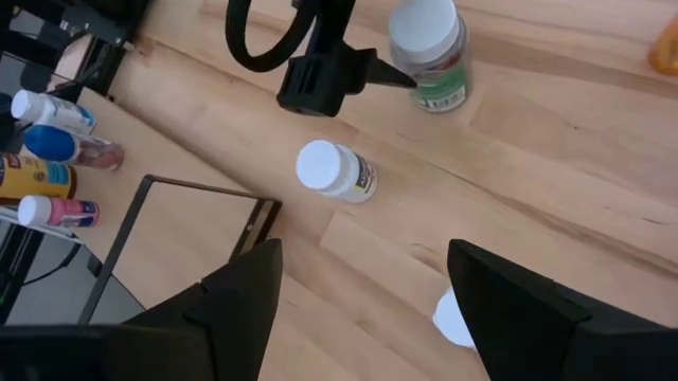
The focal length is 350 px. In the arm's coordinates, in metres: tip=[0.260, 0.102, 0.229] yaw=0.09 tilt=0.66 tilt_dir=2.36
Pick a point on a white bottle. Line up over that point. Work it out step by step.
White bottle: at (335, 173)
Going straight down, the gripper lands at: (461, 244)
Gap right in the picture: about -0.088 m
Gap up in the picture: about 0.059 m
Picture right, in the arm's axes = (cos(yaw), sin(yaw)) = (cos(0.09), sin(0.09)) = (0.996, 0.090)
Picture up, in the arm's axes = (-sin(yaw), cos(yaw)) = (-0.090, 0.996)
Move = gap right * picture right + gap up * picture up = -0.088 * (0.996, 0.090) + 0.059 * (-0.090, 0.996) = (-0.093, 0.051) m
New position = tip + move = (0.260, 0.102) + (-0.093, 0.051) = (0.167, 0.153) m
Length of the move = sqrt((-0.093)^2 + 0.051^2) = 0.106 m
Lined up to begin with (within 0.02 m)? 0.106 >= 0.02, so no
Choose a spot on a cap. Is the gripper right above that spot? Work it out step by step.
Cap: at (422, 21)
Going straight down, the gripper lands at: (461, 244)
Gap right in the picture: about -0.008 m
Gap up in the picture: about 0.163 m
Picture right, in the arm's axes = (cos(yaw), sin(yaw)) = (cos(0.09), sin(0.09)) = (0.996, 0.090)
Picture up, in the arm's axes = (-sin(yaw), cos(yaw)) = (-0.090, 0.996)
Move = gap right * picture right + gap up * picture up = -0.008 * (0.996, 0.090) + 0.163 * (-0.090, 0.996) = (-0.023, 0.162) m
New position = tip + move = (0.260, 0.102) + (-0.023, 0.162) = (0.237, 0.264) m
Length of the move = sqrt((-0.023)^2 + 0.162^2) = 0.164 m
Lined up (within 0.02 m)? 0.164 >= 0.02, so no
